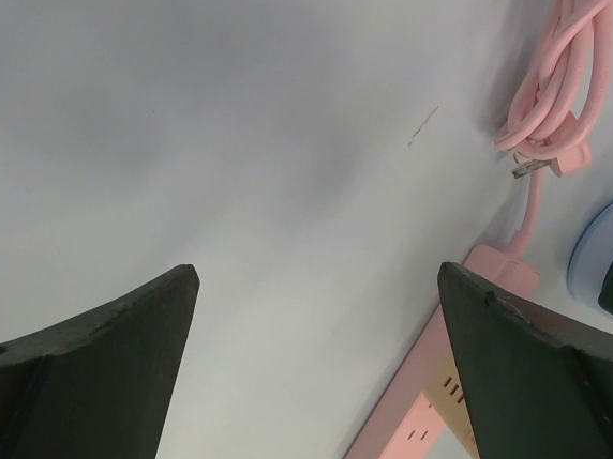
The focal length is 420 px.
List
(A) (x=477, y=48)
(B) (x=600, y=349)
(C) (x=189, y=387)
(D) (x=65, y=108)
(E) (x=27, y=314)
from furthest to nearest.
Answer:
(C) (x=189, y=387) → (A) (x=477, y=48) → (E) (x=27, y=314) → (D) (x=65, y=108) → (B) (x=600, y=349)

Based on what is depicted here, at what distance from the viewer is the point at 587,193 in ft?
0.95

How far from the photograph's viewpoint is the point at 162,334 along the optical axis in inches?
4.69

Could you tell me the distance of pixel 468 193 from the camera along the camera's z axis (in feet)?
0.82

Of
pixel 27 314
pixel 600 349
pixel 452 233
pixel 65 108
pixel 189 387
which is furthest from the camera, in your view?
pixel 452 233

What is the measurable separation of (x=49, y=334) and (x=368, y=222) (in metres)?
0.17

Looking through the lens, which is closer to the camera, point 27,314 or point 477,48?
point 27,314

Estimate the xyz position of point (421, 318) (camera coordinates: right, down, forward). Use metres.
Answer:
(0.078, 0.060, 0.279)

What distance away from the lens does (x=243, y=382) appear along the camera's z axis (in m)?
0.25

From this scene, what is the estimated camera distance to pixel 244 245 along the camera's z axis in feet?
0.69

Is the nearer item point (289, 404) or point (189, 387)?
point (189, 387)

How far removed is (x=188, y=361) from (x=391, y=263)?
127 millimetres

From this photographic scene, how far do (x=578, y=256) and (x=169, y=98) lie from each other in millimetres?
304

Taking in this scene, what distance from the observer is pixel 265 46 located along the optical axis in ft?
0.58

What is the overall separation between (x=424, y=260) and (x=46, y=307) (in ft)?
0.67

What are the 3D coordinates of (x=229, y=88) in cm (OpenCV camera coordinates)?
(-3.2, -6.0, 17.8)

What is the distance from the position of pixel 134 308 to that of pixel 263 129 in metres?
0.11

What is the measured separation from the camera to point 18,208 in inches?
6.64

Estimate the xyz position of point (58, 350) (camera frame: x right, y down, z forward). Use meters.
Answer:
(-0.045, 0.022, 0.077)

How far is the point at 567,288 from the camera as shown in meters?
0.33

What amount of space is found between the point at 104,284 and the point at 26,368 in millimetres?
136

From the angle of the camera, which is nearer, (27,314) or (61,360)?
(61,360)

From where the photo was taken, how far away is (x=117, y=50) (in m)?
0.16
